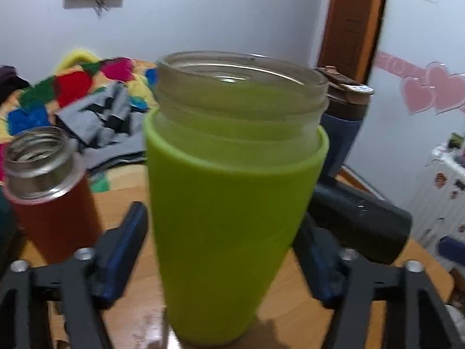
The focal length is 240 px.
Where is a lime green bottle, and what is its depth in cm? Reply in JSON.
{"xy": [238, 143], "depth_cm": 5.7}
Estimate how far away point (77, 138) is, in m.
0.529
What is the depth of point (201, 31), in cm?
174.5
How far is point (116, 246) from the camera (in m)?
0.078
